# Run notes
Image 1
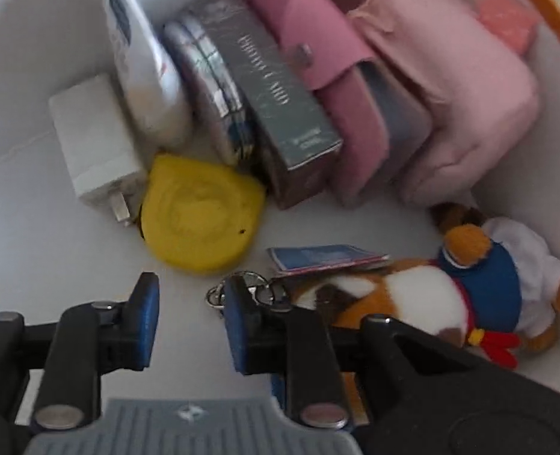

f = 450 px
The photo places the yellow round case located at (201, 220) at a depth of 19.5 centimeters.
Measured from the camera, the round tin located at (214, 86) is 16.0 centimeters away.
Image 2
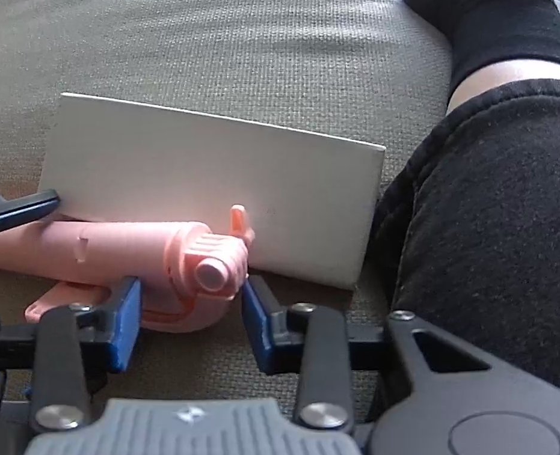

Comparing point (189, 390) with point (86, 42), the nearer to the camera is point (189, 390).
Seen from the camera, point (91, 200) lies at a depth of 19.6 centimeters.
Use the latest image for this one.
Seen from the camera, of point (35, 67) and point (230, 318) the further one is point (35, 67).
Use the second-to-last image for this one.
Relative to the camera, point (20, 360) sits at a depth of 7.3 centimeters.
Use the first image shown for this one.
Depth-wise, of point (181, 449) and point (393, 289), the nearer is point (181, 449).
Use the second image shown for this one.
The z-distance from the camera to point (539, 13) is 20.6 centimeters.
